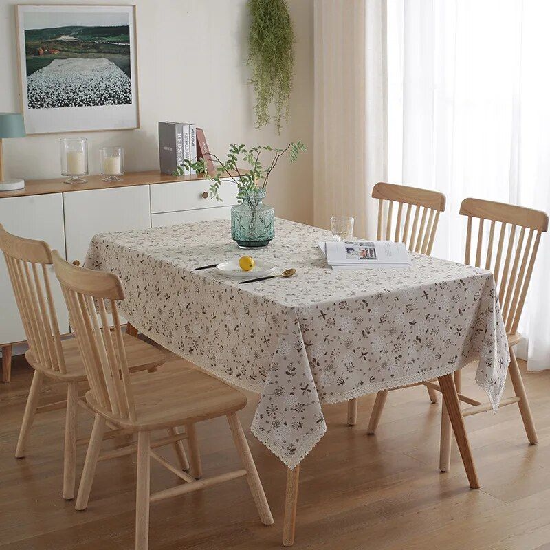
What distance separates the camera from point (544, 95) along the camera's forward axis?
3.82 m

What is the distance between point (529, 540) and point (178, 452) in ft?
3.92

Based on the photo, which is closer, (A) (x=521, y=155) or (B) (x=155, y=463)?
(B) (x=155, y=463)

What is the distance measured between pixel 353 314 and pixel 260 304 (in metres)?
0.27

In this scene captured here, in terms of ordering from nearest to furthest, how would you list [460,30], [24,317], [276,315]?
[276,315]
[24,317]
[460,30]

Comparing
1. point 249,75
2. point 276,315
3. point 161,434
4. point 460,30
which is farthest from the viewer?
point 249,75

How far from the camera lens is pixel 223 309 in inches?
103

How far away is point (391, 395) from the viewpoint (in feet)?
12.2

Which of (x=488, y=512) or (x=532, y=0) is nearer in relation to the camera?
(x=488, y=512)

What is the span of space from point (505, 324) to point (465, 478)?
608 millimetres

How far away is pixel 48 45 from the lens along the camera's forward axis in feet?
14.0

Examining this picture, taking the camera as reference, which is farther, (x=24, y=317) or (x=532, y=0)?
(x=532, y=0)

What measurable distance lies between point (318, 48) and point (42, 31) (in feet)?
5.22

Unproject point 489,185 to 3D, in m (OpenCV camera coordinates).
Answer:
(1.03, -0.43, 4.15)

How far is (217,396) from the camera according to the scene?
2.58 metres

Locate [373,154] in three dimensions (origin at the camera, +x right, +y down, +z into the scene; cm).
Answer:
(54, -66, 474)

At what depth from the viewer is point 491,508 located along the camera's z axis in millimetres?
2748

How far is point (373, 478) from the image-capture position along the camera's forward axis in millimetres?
2965

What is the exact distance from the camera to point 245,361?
2.52 metres

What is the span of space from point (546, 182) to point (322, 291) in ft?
5.72

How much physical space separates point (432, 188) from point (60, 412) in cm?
215

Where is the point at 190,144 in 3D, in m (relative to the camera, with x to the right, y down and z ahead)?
(-0.44, -0.68, 4.50)

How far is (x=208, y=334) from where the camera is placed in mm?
2699
